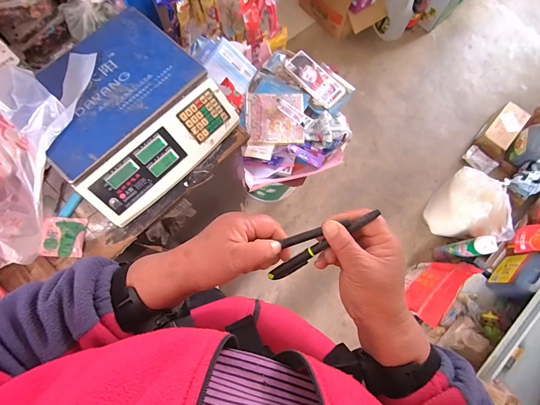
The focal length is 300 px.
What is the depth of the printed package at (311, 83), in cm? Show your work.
Endpoints: (290, 58), (337, 101)
Real size ~ 21.6 cm
Size in the image = sqrt((337 - 290)**2 + (101 - 58)**2) = 64 px
Depth = focal length * real size / size in the image = 300 * 21.6 / 64 = 101.2 cm
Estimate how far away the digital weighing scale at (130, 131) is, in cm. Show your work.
Endpoints: (65, 179), (190, 54)
Real size ~ 35.4 cm
Size in the image = sqrt((190 - 65)**2 + (179 - 54)**2) = 177 px
Depth = focal length * real size / size in the image = 300 * 35.4 / 177 = 60.0 cm
